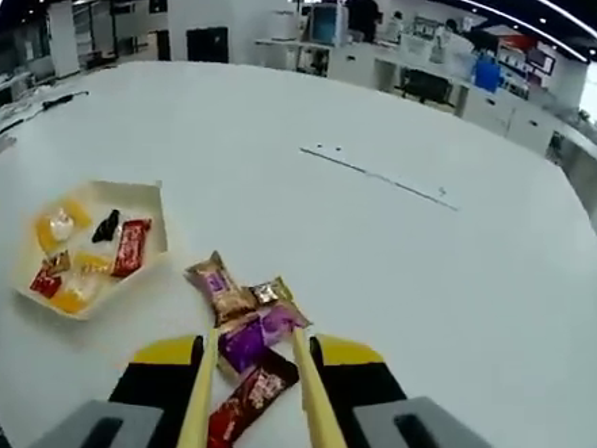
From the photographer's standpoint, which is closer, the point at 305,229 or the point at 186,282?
the point at 186,282

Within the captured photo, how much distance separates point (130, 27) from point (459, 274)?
7.077 meters

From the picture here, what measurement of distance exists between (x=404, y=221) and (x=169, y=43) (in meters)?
3.551

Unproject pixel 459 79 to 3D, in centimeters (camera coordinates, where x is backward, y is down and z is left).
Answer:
(-181.1, -112.2, -133.7)

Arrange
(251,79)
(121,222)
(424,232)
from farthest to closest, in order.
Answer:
(251,79)
(424,232)
(121,222)

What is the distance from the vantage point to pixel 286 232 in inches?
13.08

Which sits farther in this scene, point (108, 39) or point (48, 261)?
point (108, 39)

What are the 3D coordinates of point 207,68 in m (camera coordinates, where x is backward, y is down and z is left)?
(-1.071, -0.685, 0.380)

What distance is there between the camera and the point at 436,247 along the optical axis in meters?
0.335

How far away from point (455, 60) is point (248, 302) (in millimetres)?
2402

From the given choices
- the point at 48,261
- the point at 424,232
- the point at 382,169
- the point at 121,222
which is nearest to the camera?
the point at 48,261

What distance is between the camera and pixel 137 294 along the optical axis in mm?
241

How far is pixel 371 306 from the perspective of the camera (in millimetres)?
264

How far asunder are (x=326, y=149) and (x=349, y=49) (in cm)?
200.3

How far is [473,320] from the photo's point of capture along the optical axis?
0.253 meters

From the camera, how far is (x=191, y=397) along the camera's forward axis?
0.063 metres

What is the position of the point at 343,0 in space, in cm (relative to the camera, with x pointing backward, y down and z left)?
(-362.8, -365.5, -88.8)

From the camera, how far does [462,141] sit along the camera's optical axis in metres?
0.642

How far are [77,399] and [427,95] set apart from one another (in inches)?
133.89

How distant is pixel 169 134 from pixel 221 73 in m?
0.608

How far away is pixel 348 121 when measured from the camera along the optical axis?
2.074 ft

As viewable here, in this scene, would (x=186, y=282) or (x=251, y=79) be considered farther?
(x=251, y=79)

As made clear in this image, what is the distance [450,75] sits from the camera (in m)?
1.836
